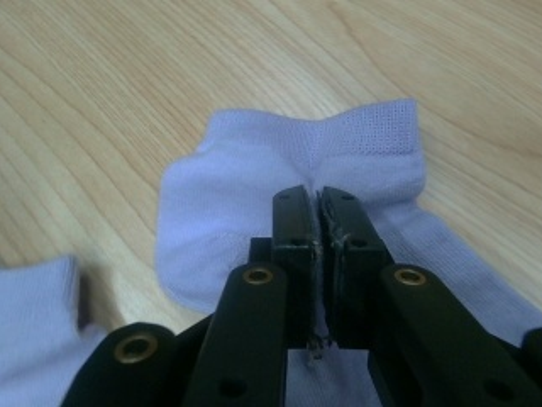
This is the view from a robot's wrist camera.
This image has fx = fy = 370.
What is the depth value of pixel (324, 202)?
about 0.094 m
Who is nearer to the camera, pixel (188, 260) or pixel (131, 111)?
pixel (188, 260)
Which sits closer to the camera, pixel (29, 63) or pixel (497, 299), in this frame?
pixel (497, 299)
I need the actual distance from pixel (44, 102) to pixel (109, 73), not the on-screen one.
about 0.029 m
